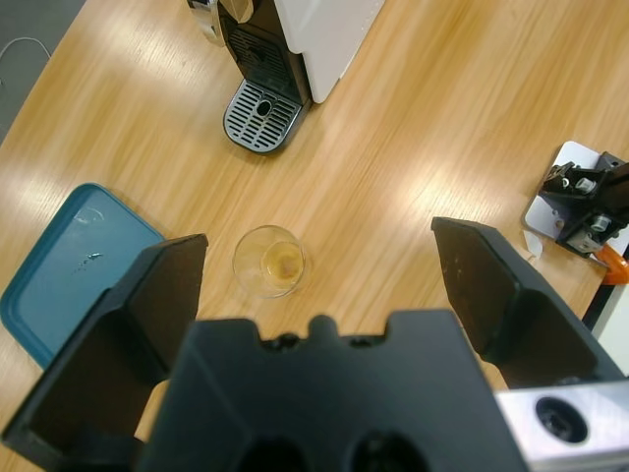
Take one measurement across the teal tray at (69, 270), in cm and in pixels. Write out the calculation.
True size ~ 24.0 cm
Edges: (10, 333), (125, 207)
Size in pixels = sqrt((125 - 10)**2 + (333 - 207)**2) = 171 px
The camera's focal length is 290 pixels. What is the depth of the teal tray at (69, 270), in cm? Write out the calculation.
Depth = focal length * true size / size in pixels = 290 * 24.0 / 171 = 40.7 cm
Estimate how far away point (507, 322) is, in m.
0.08
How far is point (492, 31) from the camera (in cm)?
35.3
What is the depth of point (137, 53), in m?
0.41
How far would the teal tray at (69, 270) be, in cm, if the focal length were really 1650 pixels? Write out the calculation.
Depth = focal length * true size / size in pixels = 1650 * 24.0 / 171 = 231.6 cm
